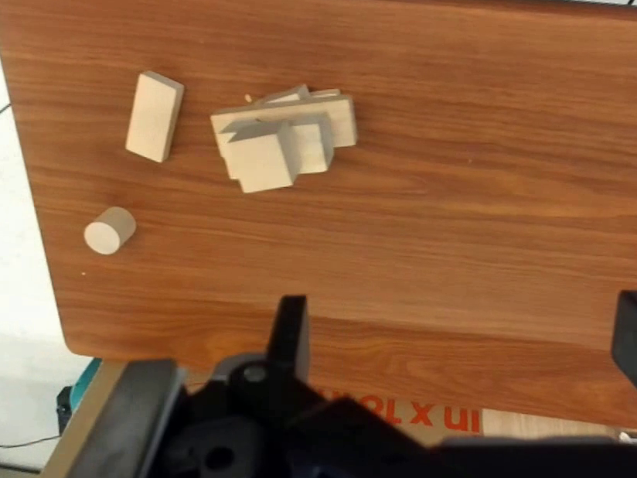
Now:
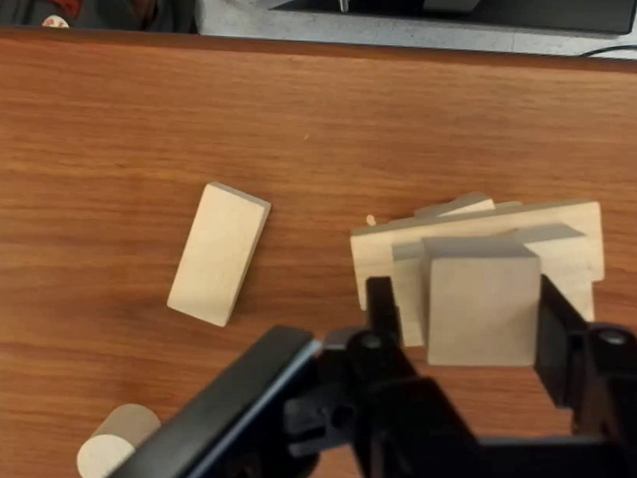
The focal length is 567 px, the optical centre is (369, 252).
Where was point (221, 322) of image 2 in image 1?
[159, 160]
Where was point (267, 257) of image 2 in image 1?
[185, 119]
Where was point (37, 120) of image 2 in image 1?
[34, 26]
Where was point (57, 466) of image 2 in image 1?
[75, 240]
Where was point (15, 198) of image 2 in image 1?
[29, 76]
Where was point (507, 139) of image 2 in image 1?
[329, 46]
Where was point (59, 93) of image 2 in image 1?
[44, 8]
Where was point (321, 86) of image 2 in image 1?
[207, 7]
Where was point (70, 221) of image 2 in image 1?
[64, 92]
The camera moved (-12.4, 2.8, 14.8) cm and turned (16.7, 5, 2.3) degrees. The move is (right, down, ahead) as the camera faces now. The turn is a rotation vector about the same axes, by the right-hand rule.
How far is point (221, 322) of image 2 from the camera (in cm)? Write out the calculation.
In image 1: (159, 160)
Lens distortion: small
Corrected for the turn = (159, 160) rotated by (-16.7, -5, -2.3) degrees = (101, 336)
Disparity in x = 101 - 221 = -120 px
Pixels from centre = 101 - 369 = -268 px
Depth = (focal length · move right - pixels from centre · move ahead) / disparity = (567 · (-12.4) - (-268) · 14.8) / (-120) = (-7030.8 - (-3966.4)) / (-120) = -3064.4 / (-120) = 25.5 cm
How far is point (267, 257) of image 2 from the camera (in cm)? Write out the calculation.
In image 1: (185, 119)
Lens distortion: small
Corrected for the turn = (185, 119) rotated by (-16.7, -5, -2.3) degrees = (131, 294)
Disparity in x = 131 - 267 = -136 px
Pixels from centre = 131 - 369 = -238 px
Depth = (focal length · move right - pixels from centre · move ahead) / disparity = (567 · (-12.4) - (-238) · 14.8) / (-136) = (-7030.8 - (-3522.4)) / (-136) = -3508.4 / (-136) = 25.8 cm
